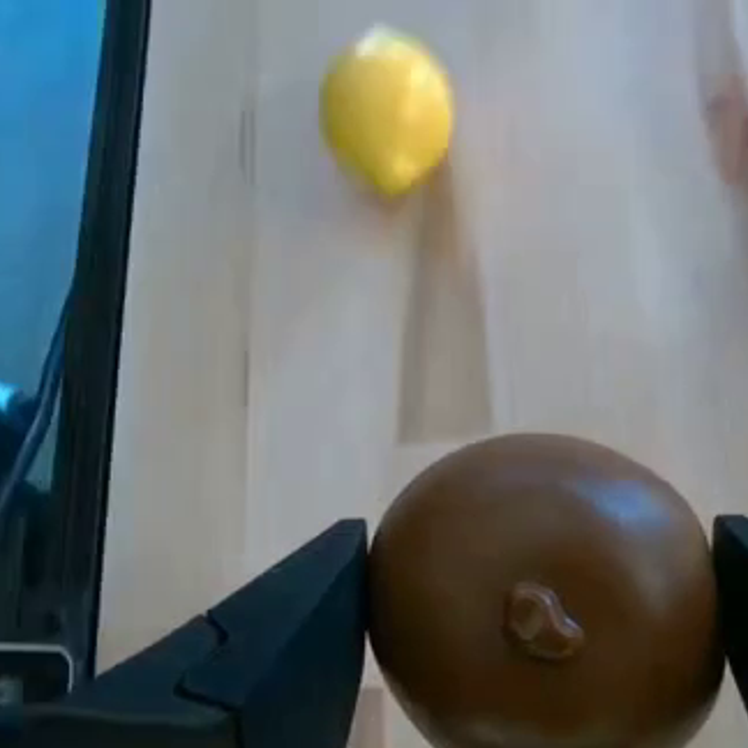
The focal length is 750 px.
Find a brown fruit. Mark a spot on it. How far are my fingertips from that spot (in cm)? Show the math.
Where the fingertips would meet: at (553, 541), depth ≈ 10.9 cm
Brown fruit: at (541, 562), depth ≈ 8.4 cm
Forward = object depth - fingertip depth = 8.4 - 10.9 = -2.5 cm
Right of the fingertips ≈ -0.4 cm
Down from the fingertips ≈ -0.2 cm
Straight-line distance = √(forward² + right² + down²) = √((-2.5)² + (-0.4)² + (-0.2)²) = 2.5 cm
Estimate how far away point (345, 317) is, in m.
0.248
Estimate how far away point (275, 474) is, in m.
0.236
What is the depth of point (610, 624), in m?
0.082
